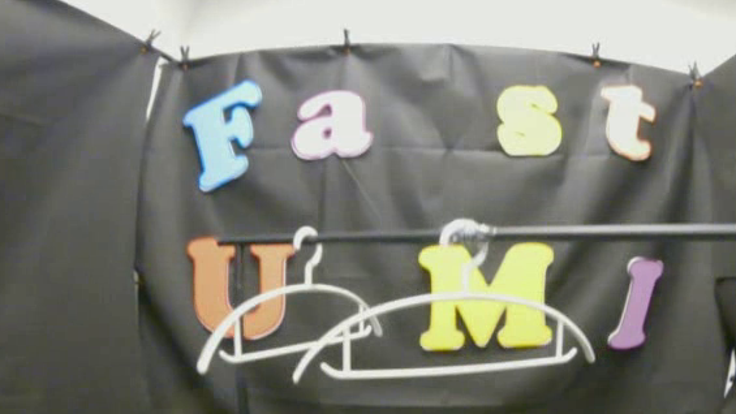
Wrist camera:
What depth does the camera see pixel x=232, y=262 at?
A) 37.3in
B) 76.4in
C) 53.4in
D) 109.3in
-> A) 37.3in
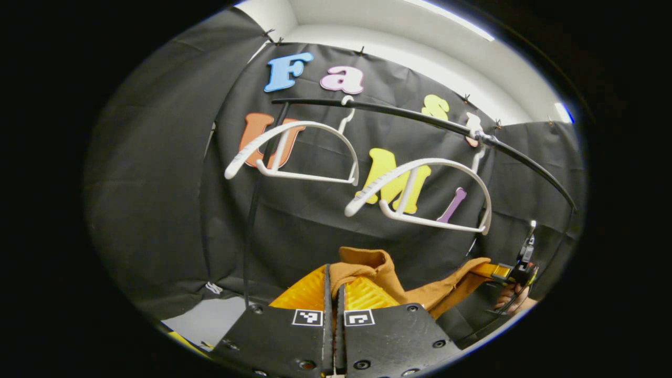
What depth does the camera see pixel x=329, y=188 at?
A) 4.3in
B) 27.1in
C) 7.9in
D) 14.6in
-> B) 27.1in
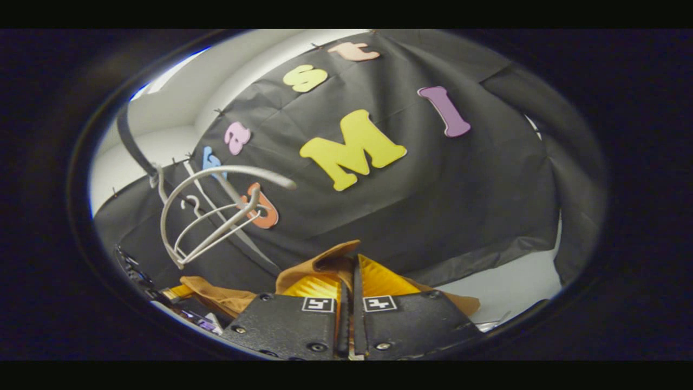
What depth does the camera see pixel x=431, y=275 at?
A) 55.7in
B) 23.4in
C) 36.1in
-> C) 36.1in
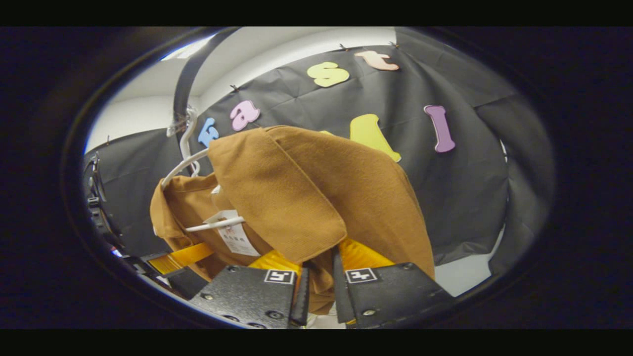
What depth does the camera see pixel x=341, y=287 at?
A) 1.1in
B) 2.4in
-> B) 2.4in
